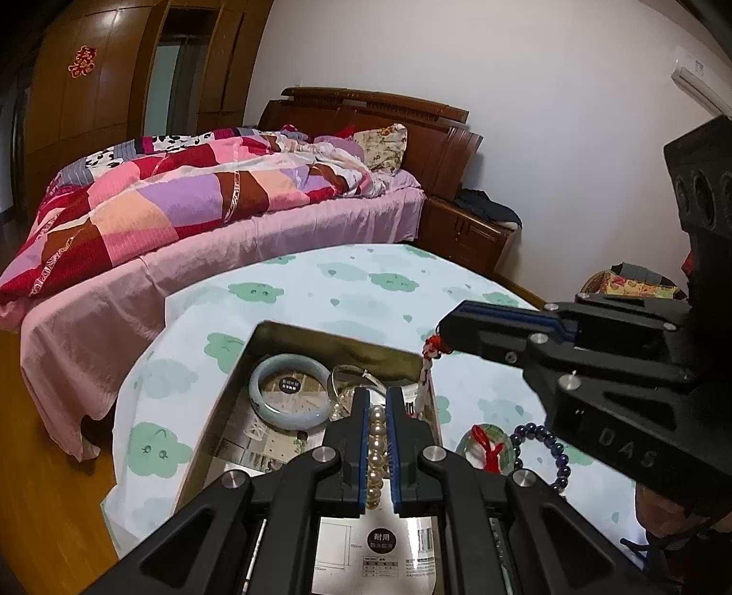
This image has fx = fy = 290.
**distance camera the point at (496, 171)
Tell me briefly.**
Somewhere near 165.1 cm.

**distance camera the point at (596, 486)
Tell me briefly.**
Somewhere near 18.1 cm.

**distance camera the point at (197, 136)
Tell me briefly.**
Somewhere near 157.9 cm.

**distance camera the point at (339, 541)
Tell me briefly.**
Somewhere near 13.4 cm.

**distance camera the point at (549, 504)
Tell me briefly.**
Somewhere near 4.8 cm.

